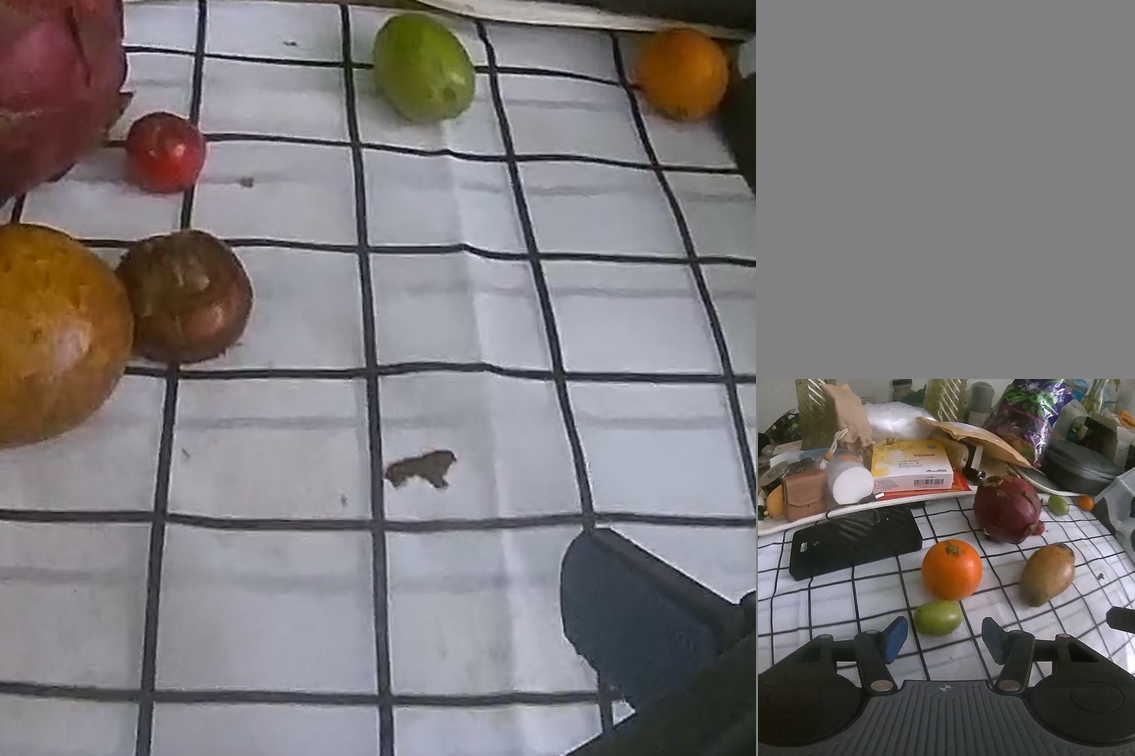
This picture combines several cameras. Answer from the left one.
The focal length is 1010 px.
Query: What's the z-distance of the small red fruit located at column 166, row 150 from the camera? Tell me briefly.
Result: I'd estimate 10.4 inches.
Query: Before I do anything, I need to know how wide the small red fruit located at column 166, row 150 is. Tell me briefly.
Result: roughly 0.9 inches
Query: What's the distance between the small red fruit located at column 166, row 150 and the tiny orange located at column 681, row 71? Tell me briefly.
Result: About 6.3 inches apart.
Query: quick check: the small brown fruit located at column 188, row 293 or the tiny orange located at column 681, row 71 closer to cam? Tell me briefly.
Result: I'd say the small brown fruit.
